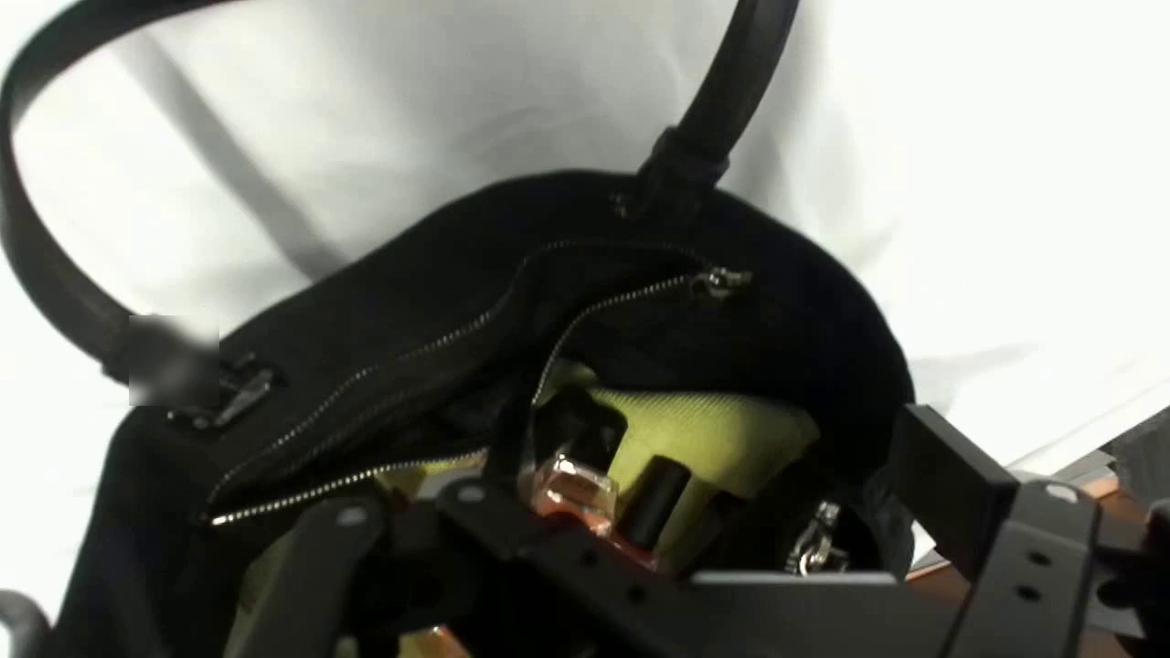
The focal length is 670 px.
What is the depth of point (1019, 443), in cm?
34.0
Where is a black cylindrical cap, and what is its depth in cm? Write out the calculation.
Pixel: (664, 476)
Endpoints: (631, 542), (674, 461)
Span in the image = sqrt((674 - 631)^2 + (542 - 461)^2) = 92 px
Physical span ≈ 3.9 cm
Distance = focal length * physical span / span in the image = 670 * 3.9 / 92 = 28.4 cm
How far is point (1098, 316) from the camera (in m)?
0.32
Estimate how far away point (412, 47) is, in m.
0.24
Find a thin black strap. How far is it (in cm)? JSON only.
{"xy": [79, 307], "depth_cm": 15.4}
